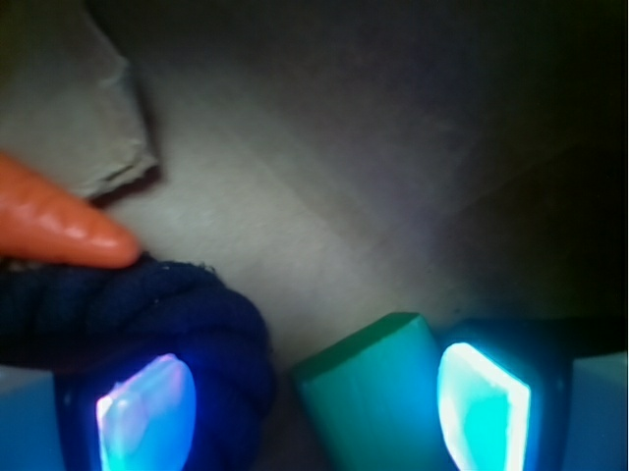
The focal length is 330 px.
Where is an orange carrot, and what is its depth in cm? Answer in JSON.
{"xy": [49, 225], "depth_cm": 5.0}
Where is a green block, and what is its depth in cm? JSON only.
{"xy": [368, 390], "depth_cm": 6.1}
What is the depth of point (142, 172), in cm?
6.8
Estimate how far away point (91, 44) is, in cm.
7.0
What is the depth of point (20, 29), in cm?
6.9
